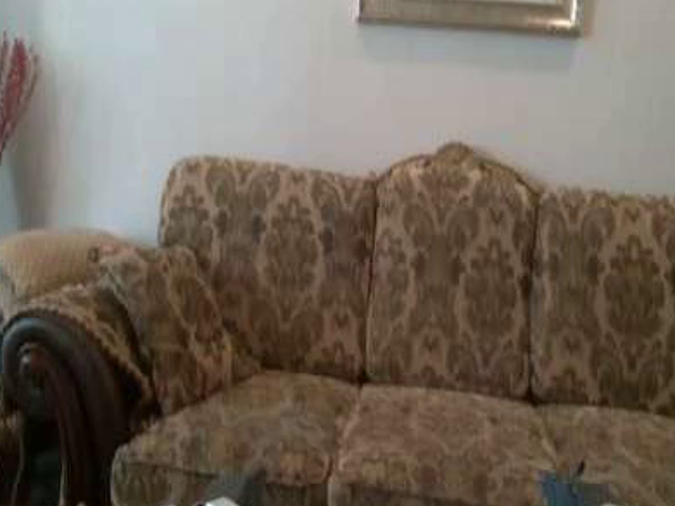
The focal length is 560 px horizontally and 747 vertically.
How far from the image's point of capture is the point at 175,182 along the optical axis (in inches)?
79.07

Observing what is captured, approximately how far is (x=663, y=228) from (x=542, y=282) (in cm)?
39.3

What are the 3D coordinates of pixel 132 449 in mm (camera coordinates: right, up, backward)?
(-506, -365, -1392)

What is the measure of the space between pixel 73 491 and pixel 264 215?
86.4 cm

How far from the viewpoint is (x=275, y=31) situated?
2221mm

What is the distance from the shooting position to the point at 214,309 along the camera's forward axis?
5.879 ft

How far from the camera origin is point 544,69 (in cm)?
205.7

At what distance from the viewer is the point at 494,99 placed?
209.6 cm

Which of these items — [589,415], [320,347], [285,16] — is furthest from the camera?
[285,16]

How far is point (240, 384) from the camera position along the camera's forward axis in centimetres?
172.9

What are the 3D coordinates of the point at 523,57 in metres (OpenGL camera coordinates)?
(0.687, 0.538, -2.070)

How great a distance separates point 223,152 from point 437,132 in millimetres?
844

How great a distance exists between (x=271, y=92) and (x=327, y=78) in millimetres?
221

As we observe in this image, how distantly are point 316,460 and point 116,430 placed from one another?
1.701 ft

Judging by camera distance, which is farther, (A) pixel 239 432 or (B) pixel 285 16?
(B) pixel 285 16

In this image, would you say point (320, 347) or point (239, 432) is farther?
point (320, 347)

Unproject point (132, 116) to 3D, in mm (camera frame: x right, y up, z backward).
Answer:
(-826, 409, -2340)

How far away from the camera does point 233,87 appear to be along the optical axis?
2263 mm

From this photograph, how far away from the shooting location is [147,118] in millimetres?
2329

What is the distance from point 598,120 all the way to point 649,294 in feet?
1.859

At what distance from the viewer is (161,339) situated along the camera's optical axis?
1.548 meters

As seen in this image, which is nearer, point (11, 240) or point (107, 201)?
point (11, 240)

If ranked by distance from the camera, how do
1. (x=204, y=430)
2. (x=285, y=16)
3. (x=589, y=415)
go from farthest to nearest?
(x=285, y=16) → (x=589, y=415) → (x=204, y=430)
